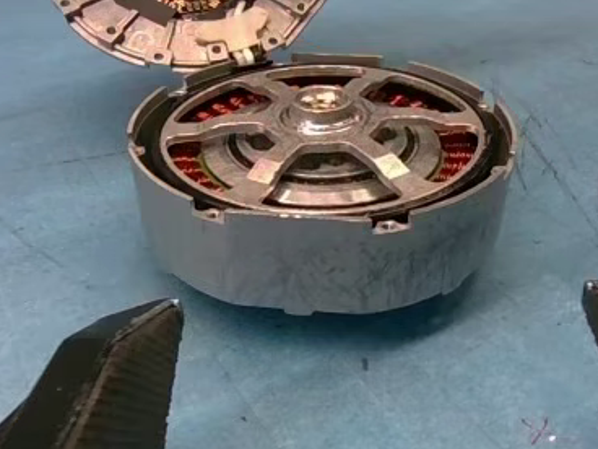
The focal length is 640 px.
How far is the housing seen at (x=306, y=264) from me, looking through this camera in centimetres? 13.4 cm
Please give distance of the silver spoked rotor seen at (x=319, y=140) from the housing seen at (x=306, y=264). Give it in centimetres. 3.4 cm
Guess how far the silver spoked rotor seen at (x=319, y=140) is from the lens. Give it in centimetres. 15.3 cm
What's the distance to the surface at (x=215, y=340) from the camera position in centimetres? 14.6 cm
How far away from the viewer does the surface at (x=587, y=85) sit in centimetres? 25.5 cm
